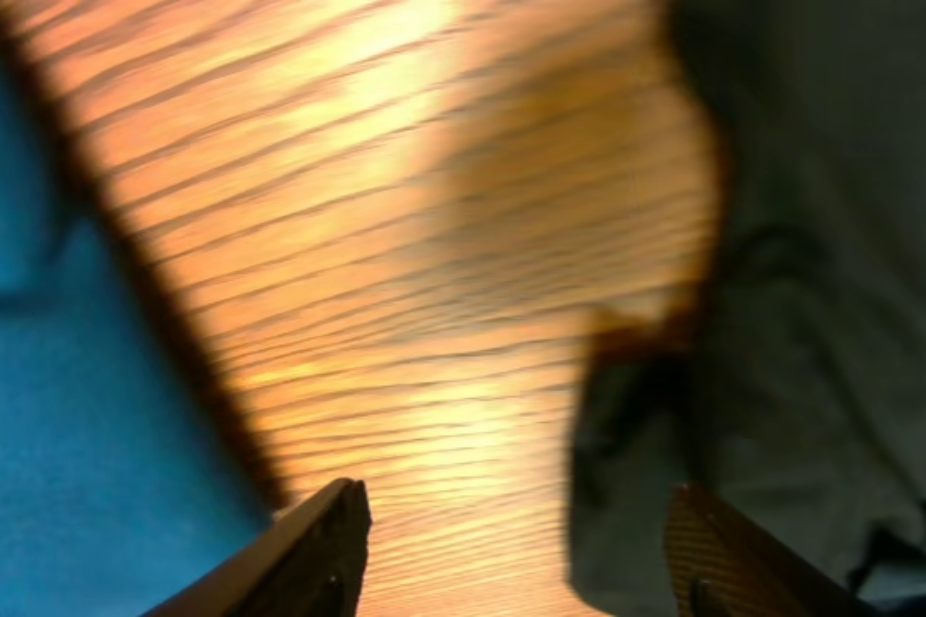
Check the wrist cam and decide if the hand goes up or down to aim at the cloth at pixel column 856, row 91. Answer: Up
What is the projected distance from the fingertips to the navy garment at pixel column 117, row 504 along the approach direction? Spell it out. Answer: Five centimetres
Give the horizontal offset in the image from the fingertips to the navy garment at pixel column 117, row 504. Spell it out. Answer: Eleven centimetres left
Please estimate how far the cloth at pixel column 856, row 91 lies ahead of the gripper tips along its pointing axis. Spell it out. Answer: Seven centimetres
